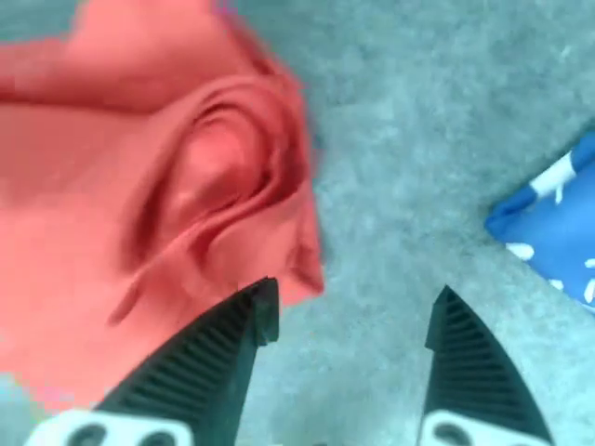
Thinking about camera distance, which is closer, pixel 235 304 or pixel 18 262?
pixel 235 304

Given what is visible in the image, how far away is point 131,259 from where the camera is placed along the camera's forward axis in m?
0.179

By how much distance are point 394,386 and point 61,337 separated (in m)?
0.171

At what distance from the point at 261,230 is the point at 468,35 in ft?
0.339

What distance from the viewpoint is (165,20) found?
13.9cm

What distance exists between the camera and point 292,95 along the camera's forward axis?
0.150 m

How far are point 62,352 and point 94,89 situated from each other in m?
0.134

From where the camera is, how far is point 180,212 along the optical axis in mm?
172

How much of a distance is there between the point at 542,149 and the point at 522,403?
111 millimetres

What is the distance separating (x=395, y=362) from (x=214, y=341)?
0.473 feet

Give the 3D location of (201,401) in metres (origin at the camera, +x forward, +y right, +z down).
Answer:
(0.084, -0.021, 0.035)

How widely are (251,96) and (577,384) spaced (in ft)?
0.730

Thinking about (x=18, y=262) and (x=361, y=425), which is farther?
(x=361, y=425)

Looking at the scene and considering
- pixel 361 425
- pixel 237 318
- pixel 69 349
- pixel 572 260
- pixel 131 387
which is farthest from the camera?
pixel 361 425

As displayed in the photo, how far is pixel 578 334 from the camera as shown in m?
0.206

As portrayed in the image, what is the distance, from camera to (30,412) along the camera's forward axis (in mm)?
250

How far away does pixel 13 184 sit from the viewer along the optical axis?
168mm

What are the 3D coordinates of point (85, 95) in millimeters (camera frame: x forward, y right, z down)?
(153, -81, -47)

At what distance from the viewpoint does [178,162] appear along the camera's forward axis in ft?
0.529

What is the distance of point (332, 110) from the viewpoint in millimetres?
154

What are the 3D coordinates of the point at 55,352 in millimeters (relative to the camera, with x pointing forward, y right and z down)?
(210, -125, 65)

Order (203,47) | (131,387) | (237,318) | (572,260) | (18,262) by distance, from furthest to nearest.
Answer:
(18,262) > (572,260) > (203,47) > (237,318) > (131,387)
